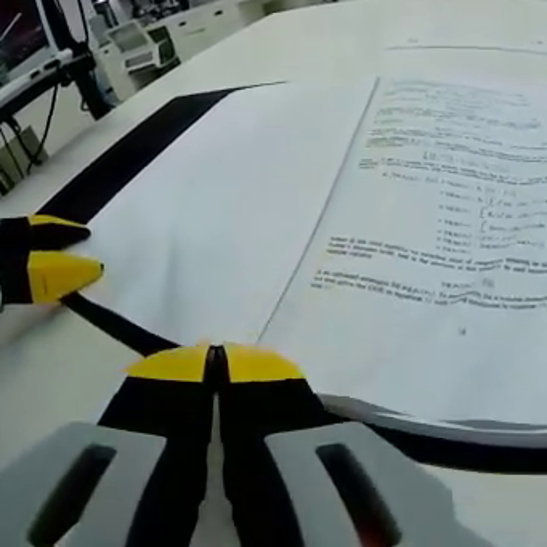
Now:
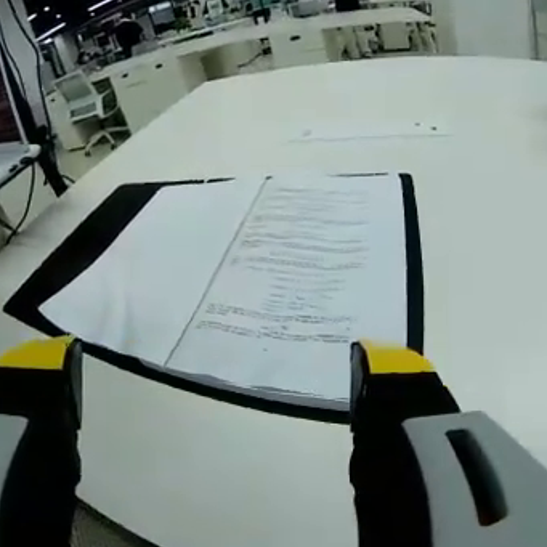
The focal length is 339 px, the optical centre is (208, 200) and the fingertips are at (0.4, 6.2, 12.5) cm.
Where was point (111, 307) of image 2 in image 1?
[145, 244]
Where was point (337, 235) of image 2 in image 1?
[512, 138]
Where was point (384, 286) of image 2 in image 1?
out of view
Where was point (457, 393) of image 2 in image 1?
out of view
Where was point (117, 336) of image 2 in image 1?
[149, 296]
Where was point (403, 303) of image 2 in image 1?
out of view
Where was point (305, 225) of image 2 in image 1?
[461, 123]
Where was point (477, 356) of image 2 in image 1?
out of view
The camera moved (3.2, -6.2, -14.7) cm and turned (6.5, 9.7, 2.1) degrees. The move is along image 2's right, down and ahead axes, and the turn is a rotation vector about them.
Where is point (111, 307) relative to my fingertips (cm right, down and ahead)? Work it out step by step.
Same point in image 1: (145, 244)
Lens distortion: too large to triangulate
Estimated depth ≈ 33.9 cm
Right of the camera ≈ -10.4 cm
Down from the camera ≈ 11.4 cm
Offset = (right, down, depth) - fingertips = (-10.4, 11.4, 33.9) - (0.4, 6.2, 12.5) = (-10.8, 5.2, 21.4) cm
Between the fingers? no
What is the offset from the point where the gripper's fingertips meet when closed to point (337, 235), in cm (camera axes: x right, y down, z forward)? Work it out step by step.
Same point in image 1: (512, 138)
Lens distortion: too large to triangulate
Estimated depth ≈ 32.8 cm
Right of the camera ≈ 13.2 cm
Down from the camera ≈ 3.5 cm
Offset = (right, down, depth) - fingertips = (13.2, 3.5, 32.8) - (0.4, 6.2, 12.5) = (12.8, -2.7, 20.3) cm
Between the fingers? no
